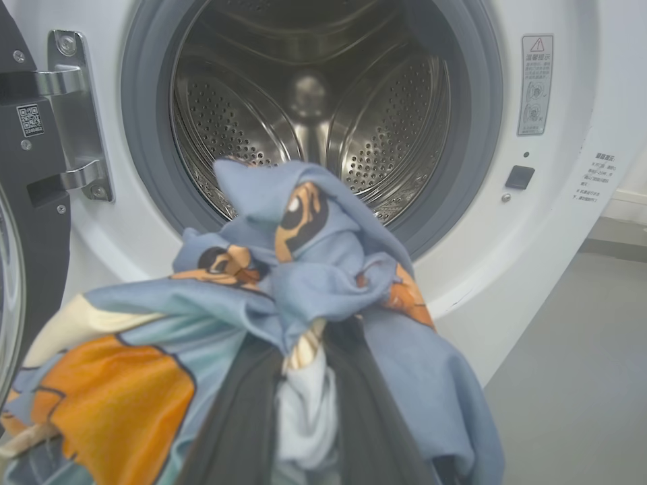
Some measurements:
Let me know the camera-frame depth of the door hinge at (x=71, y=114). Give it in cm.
23.7

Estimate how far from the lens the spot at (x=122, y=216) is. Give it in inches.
12.2

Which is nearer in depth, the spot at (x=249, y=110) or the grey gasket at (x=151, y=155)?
grey gasket at (x=151, y=155)

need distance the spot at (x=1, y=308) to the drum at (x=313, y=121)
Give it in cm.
50.1

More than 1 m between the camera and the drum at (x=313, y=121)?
no

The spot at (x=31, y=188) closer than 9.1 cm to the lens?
no

